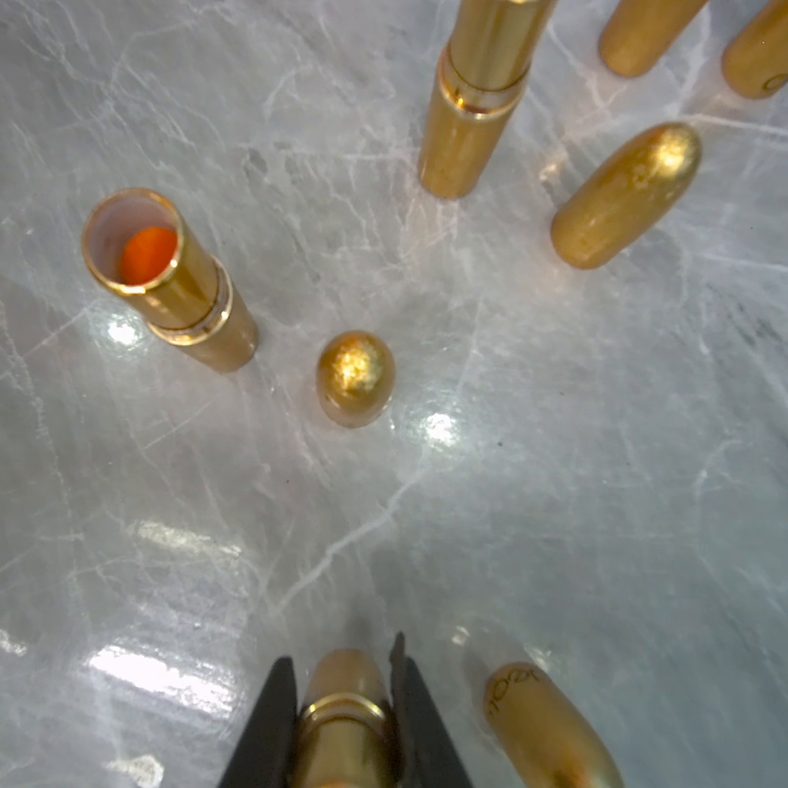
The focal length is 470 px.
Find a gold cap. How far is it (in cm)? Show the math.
Pixel: (357, 367)
Endpoints: (316, 379), (395, 379)
Size in pixels = 395 − 316 = 79 px
Real size ≈ 1.6 cm
Depth = focal length × real size / size in pixels = 470 × 1.6 / 79 = 9.5 cm
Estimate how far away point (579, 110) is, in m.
0.140
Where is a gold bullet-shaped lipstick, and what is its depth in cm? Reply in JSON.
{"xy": [498, 27], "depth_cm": 8.4}
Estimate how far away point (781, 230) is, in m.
0.136
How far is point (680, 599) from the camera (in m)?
0.126
